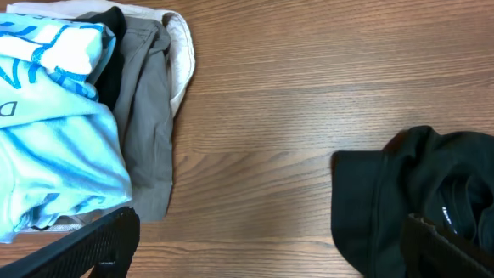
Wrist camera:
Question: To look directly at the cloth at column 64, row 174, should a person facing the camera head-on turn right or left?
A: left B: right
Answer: B

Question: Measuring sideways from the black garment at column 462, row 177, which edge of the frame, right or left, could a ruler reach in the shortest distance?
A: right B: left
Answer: A

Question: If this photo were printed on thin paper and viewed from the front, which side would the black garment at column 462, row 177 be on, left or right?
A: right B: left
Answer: A

